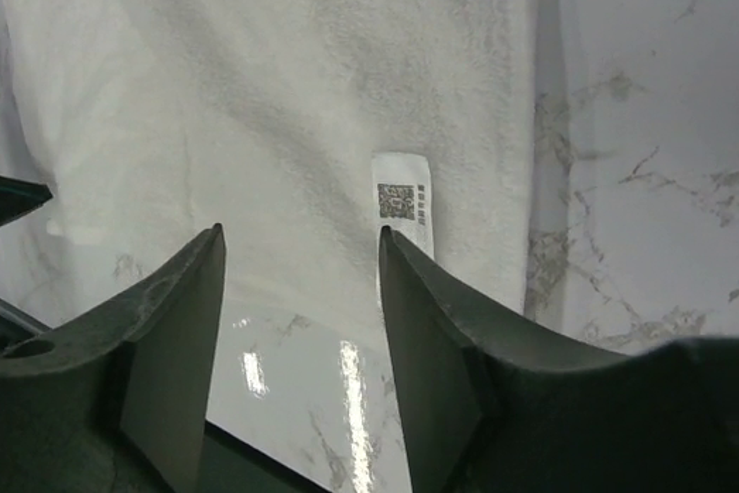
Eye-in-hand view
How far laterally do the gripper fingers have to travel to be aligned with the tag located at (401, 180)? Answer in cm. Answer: 4.3 cm right
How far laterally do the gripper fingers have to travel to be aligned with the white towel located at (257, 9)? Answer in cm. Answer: 2.1 cm left
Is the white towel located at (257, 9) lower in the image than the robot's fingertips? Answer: No
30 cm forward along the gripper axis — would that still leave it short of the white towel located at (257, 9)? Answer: No
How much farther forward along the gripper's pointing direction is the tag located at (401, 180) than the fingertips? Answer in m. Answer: Approx. 0.070 m
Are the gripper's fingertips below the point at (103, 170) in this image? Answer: Yes
